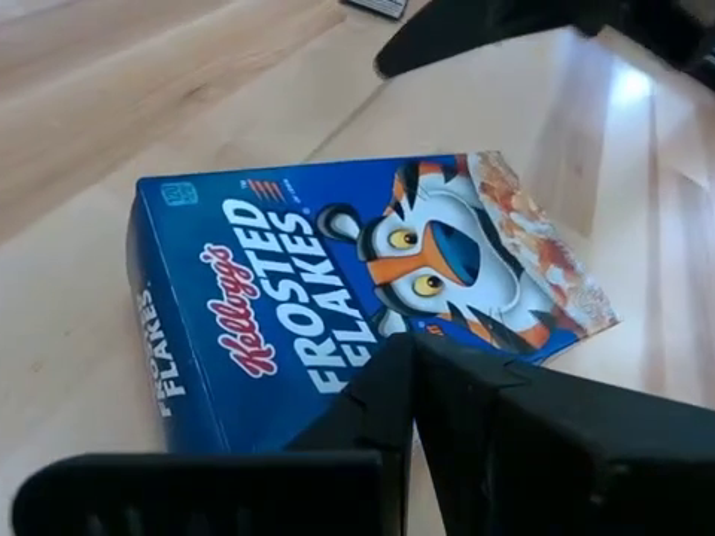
camera range to the surface at x=63, y=133:
14.2 centimetres
camera range to the surface at x=306, y=49:
19.7 centimetres
camera range to the surface at x=12, y=119:
13.9 centimetres
camera range to the surface at x=97, y=253:
12.5 centimetres
